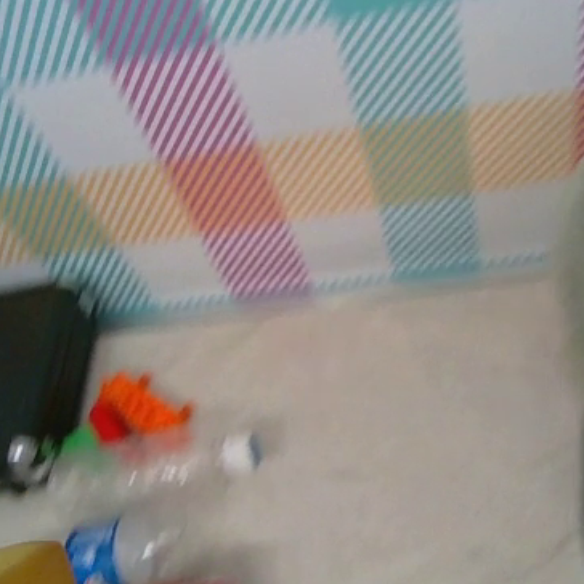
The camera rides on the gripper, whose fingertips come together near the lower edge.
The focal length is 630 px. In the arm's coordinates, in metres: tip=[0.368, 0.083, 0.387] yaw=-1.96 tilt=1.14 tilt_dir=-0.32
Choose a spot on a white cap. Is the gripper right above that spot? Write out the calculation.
White cap: at (241, 450)
Spot straight below the gripper: below the picture
Error right in the picture ~ -0.164 m
Error up in the picture ~ 0.210 m
Picture right, in the arm's axes = (cos(yaw), sin(yaw)) = (cos(-1.96), sin(-1.96)) = (-0.379, -0.925)
Picture up, in the arm's axes = (-sin(yaw), cos(yaw)) = (0.925, -0.379)
Move = error right * picture right + error up * picture up = -0.164 * (-0.379, -0.925) + 0.210 * (0.925, -0.379) = (0.256, 0.072) m
Goal = tip + move = (0.368, 0.083) + (0.256, 0.072) = (0.624, 0.155) m
Length of the move = sqrt(0.256**2 + 0.072**2) = 0.266 m
Lined up (within 0.02 m)? 0.266 >= 0.02, so no
